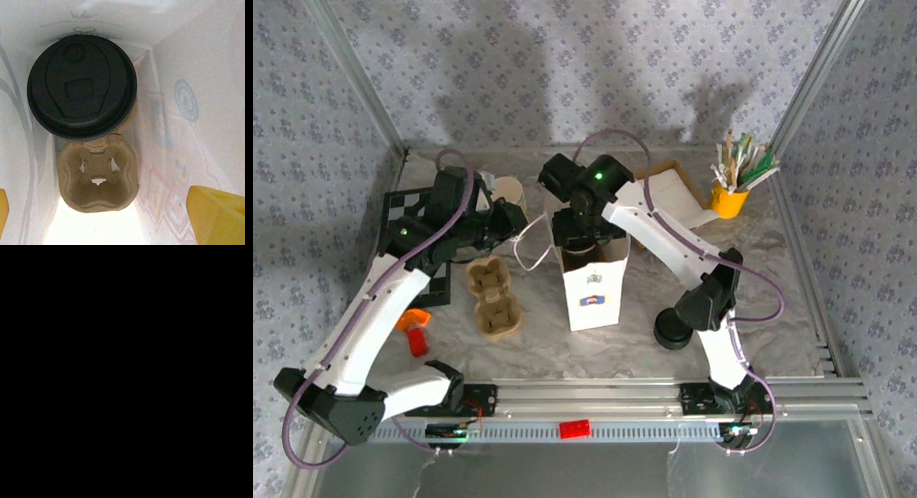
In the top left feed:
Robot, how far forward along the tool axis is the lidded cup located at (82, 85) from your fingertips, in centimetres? ~7.8 cm.
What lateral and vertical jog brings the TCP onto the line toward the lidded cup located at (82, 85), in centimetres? 1.1 cm to the left and 3.2 cm up.
